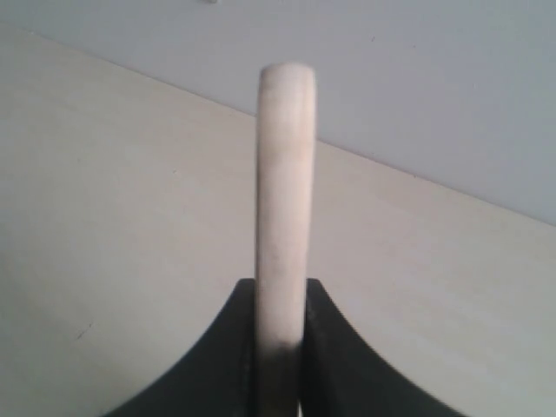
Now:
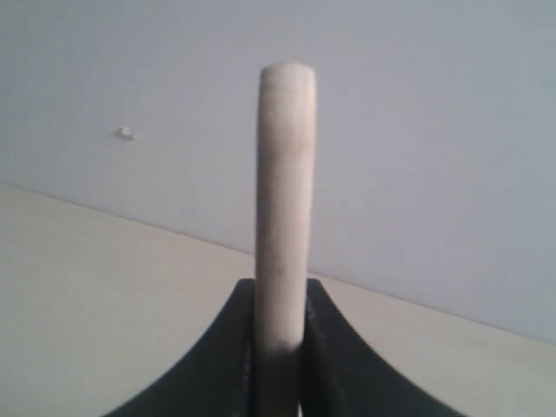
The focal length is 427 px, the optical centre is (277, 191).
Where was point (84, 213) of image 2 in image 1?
[165, 98]
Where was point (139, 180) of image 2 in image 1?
[218, 60]
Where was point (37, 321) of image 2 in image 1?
[113, 213]
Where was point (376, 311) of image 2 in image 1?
[497, 234]
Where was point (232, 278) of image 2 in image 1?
[318, 181]
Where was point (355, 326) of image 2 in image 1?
[467, 250]
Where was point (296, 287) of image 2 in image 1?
moved
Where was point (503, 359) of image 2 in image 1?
out of view
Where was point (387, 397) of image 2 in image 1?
on the gripper
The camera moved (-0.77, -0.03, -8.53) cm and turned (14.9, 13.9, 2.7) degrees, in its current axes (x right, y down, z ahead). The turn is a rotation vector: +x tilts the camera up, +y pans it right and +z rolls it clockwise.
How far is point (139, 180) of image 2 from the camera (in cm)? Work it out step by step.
Same point in image 1: (218, 60)
Lens distortion: small
Corrected for the turn = (218, 60) rotated by (-14.9, -13.9, -2.7) degrees = (107, 176)
Shift in x = 107 - 139 = -32 px
Pixels from centre = 107 - 277 = -170 px
Depth = (focal length * move right - pixels from centre * move ahead) / shift = (427 * (-0.77) - (-170) * (-8.53)) / (-32) = (-328.79 - 1450.1) / (-32) = -1778.89 / (-32) = 55.6 cm
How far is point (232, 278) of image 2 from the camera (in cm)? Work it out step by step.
Same point in image 1: (318, 181)
Lens distortion: small
Corrected for the turn = (318, 181) rotated by (-14.9, -13.9, -2.7) degrees = (215, 295)
Shift in x = 215 - 232 = -17 px
Pixels from centre = 215 - 277 = -62 px
Depth = (focal length * move right - pixels from centre * move ahead) / shift = (427 * (-0.77) - (-62) * (-8.53)) / (-17) = (-328.79 - 528.86) / (-17) = -857.65 / (-17) = 50.4 cm
